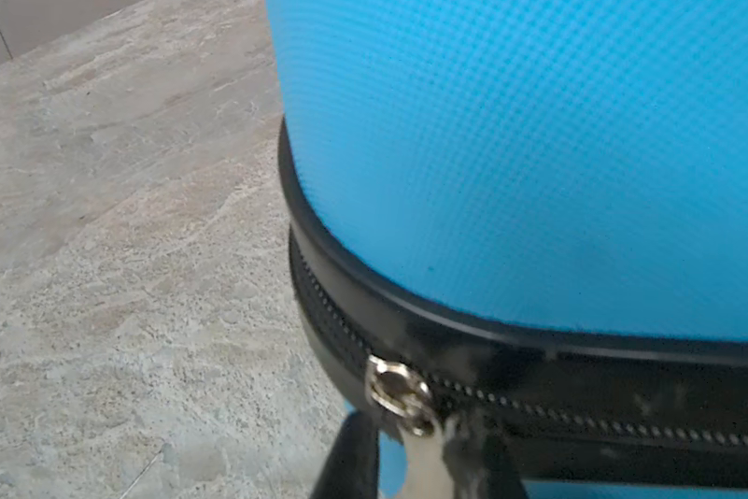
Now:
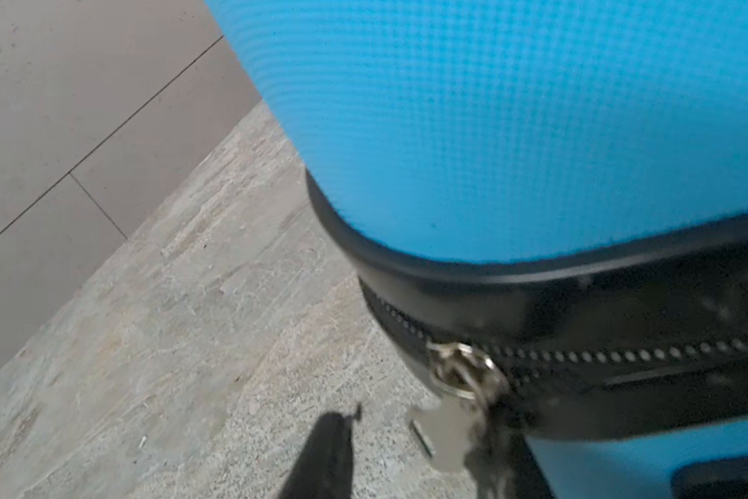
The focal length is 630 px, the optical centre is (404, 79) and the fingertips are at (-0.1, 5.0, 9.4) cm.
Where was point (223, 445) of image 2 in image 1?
[52, 265]
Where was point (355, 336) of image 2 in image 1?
[198, 217]
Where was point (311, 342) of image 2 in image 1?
[158, 209]
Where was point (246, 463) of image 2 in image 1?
[68, 285]
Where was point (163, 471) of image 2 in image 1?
out of view
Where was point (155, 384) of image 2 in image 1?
[3, 196]
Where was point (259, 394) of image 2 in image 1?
[97, 236]
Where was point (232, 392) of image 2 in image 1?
[73, 225]
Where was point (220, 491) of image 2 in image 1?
[38, 300]
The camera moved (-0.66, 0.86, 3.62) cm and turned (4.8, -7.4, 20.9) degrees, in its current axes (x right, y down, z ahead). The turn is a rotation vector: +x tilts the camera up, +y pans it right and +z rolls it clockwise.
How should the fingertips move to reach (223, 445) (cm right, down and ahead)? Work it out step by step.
In image 1: (52, 265)
Lens distortion: small, but non-square pixels can throw off triangulation
Estimated depth ≈ 26.0 cm
Right of the camera ≈ -7.4 cm
Down from the camera ≈ 14.0 cm
From the fingertips = (right, down, depth) − fingertips = (-7.4, 14.0, 26.0) − (-0.1, 5.0, 9.4) = (-7.3, 9.0, 16.6) cm
Between the fingers? no
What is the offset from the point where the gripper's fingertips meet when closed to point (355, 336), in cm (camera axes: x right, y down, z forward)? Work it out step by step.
In image 1: (198, 217)
Lens distortion: small, but non-square pixels can throw off triangulation
Estimated depth ≈ 27.0 cm
Right of the camera ≈ -2.1 cm
Down from the camera ≈ 10.3 cm
From the fingertips = (right, down, depth) − fingertips = (-2.1, 10.3, 27.0) − (-0.1, 5.0, 9.4) = (-2.0, 5.3, 17.6) cm
Between the fingers? no
